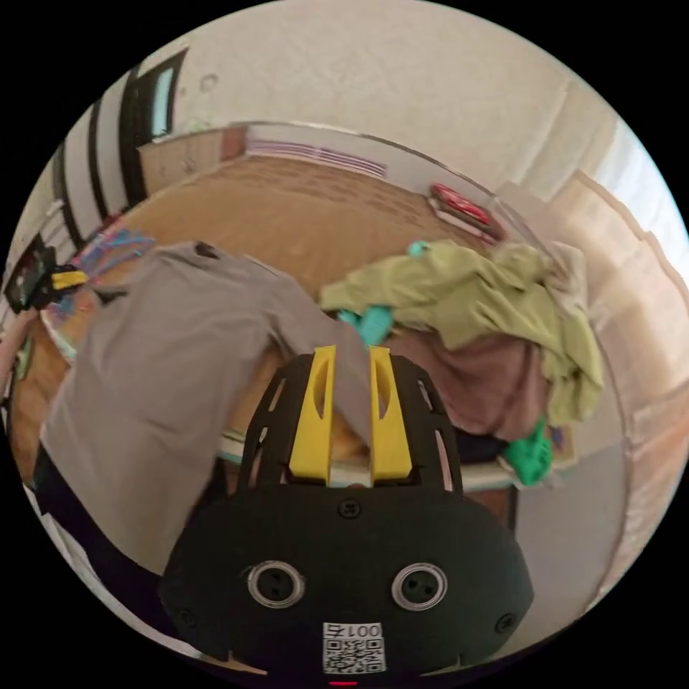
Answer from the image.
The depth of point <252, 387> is 0.317 metres.
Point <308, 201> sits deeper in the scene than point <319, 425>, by 0.680 metres.
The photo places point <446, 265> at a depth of 0.343 metres.
